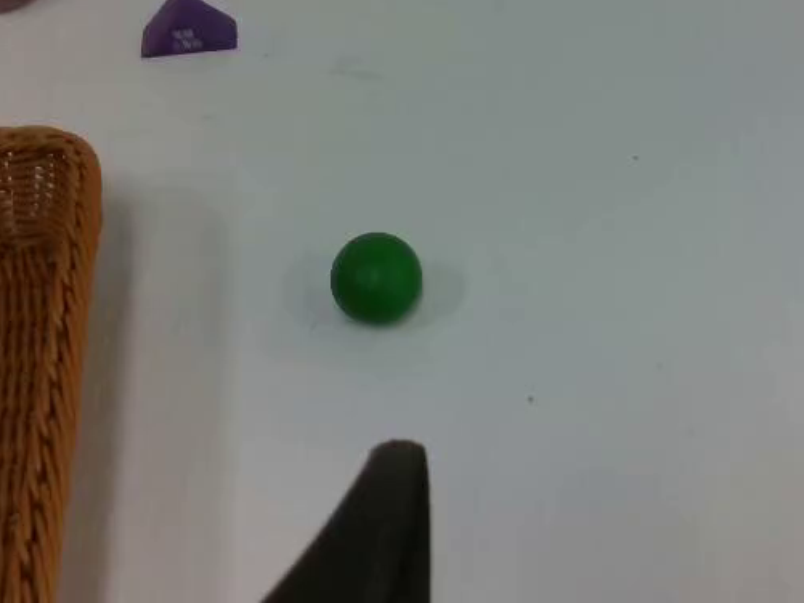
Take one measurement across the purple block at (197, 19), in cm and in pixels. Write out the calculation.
True size ≈ 5.1 cm
Edge pixels: (146, 25), (229, 16)
Size in pixels = √((229 − 146)² + (25 − 16)²) = 83 px
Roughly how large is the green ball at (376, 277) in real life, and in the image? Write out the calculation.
True size ≈ 4.3 cm
Edge pixels: (376, 233), (376, 323)
Size in pixels = 323 − 233 = 90 px
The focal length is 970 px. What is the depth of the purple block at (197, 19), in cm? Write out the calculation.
Depth = focal length × true size / size in pixels = 970 × 5.1 / 83 = 59.6 cm
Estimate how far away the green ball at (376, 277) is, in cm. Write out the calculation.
Depth = focal length × true size / size in pixels = 970 × 4.3 / 90 = 46.3 cm
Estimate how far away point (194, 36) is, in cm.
62.1
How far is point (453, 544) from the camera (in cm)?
40.8
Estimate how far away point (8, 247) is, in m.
0.50
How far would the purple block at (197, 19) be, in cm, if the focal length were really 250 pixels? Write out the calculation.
Depth = focal length × true size / size in pixels = 250 × 5.1 / 83 = 15.4 cm
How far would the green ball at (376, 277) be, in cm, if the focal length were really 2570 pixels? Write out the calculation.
Depth = focal length × true size / size in pixels = 2570 × 4.3 / 90 = 122.8 cm
